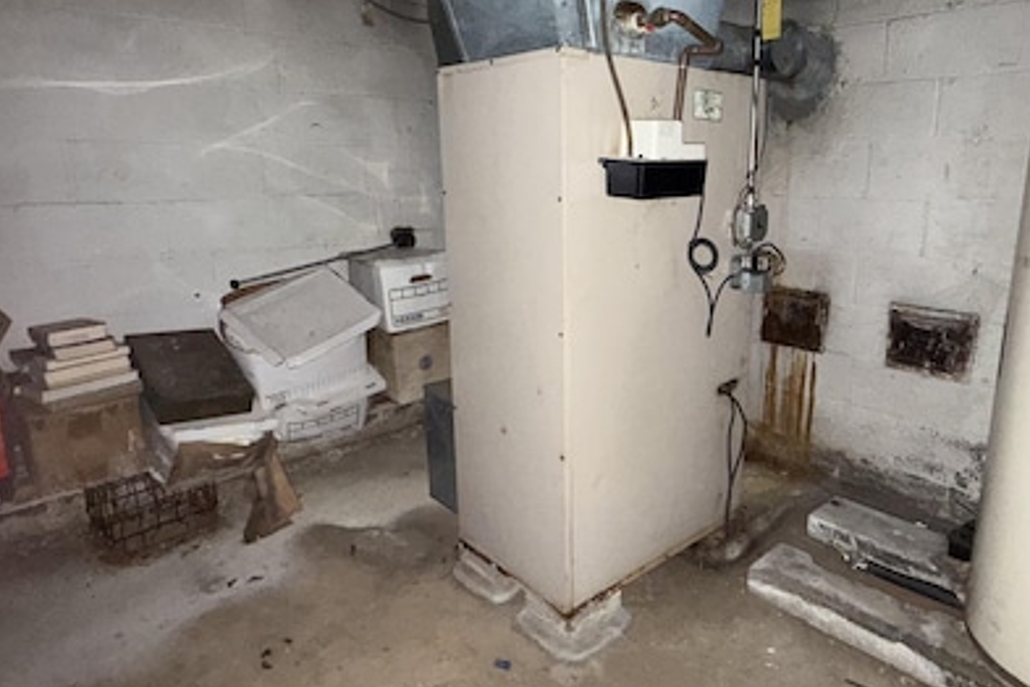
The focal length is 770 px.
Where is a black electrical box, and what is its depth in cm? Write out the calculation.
Position in the image: (653, 179)
Endpoints: (606, 179), (703, 179)
Size in the image = 703 - 606 = 97 px
Real size ~ 20.6 cm
Depth = focal length * real size / size in the image = 770 * 20.6 / 97 = 163.5 cm
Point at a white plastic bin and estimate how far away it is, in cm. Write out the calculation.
Position in the image: (302, 336)
Endpoints: (229, 347), (378, 321)
Size in the image = sqrt((378 - 229)**2 + (347 - 321)**2) = 151 px
Real size ~ 51.0 cm
Depth = focal length * real size / size in the image = 770 * 51.0 / 151 = 260.1 cm
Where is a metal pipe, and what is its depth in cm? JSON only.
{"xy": [758, 48], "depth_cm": 189.8}
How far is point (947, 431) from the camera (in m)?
2.317
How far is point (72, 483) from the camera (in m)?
2.214
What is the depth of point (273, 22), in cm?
262.7
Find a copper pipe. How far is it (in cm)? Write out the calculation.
Position in the image: (693, 51)
Endpoints: (680, 11), (680, 121)
Size in the image = 121 - 11 = 110 px
Real size ~ 25.0 cm
Depth = focal length * real size / size in the image = 770 * 25.0 / 110 = 175.0 cm
